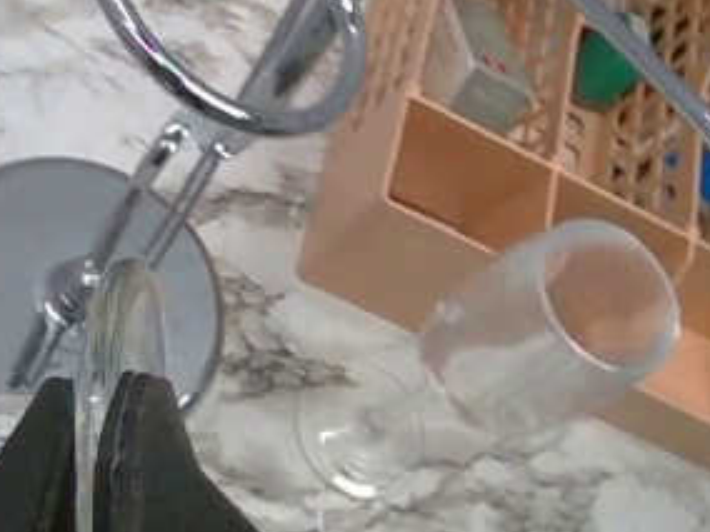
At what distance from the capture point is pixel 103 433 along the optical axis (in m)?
0.12

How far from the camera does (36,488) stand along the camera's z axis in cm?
9.7

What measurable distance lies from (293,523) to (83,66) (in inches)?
9.81

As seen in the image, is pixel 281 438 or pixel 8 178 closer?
pixel 8 178

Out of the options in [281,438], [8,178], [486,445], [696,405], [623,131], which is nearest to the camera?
[8,178]

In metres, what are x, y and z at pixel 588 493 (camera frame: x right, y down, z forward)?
(0.117, 0.117, 0.585)

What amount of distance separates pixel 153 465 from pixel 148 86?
0.47 meters

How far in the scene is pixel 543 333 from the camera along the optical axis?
37.9 cm

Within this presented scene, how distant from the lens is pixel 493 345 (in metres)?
0.40

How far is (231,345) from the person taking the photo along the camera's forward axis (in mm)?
516

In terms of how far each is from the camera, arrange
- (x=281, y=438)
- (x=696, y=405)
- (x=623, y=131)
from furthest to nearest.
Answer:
(x=623, y=131) > (x=696, y=405) > (x=281, y=438)

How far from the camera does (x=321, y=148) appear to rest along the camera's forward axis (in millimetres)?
591

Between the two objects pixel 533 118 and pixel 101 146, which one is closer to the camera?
pixel 101 146

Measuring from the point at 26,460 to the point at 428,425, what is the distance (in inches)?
18.01

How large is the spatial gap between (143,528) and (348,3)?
178 millimetres

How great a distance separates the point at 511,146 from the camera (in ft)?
1.74

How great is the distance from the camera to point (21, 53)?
1.719ft

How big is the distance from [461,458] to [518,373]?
0.566 ft

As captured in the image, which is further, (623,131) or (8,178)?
(623,131)

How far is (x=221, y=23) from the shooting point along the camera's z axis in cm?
59.4

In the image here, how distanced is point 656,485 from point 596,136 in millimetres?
211

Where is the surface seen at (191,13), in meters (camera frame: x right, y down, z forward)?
(-0.090, -0.138, 0.588)

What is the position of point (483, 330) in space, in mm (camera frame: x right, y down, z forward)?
(44, 23, 398)
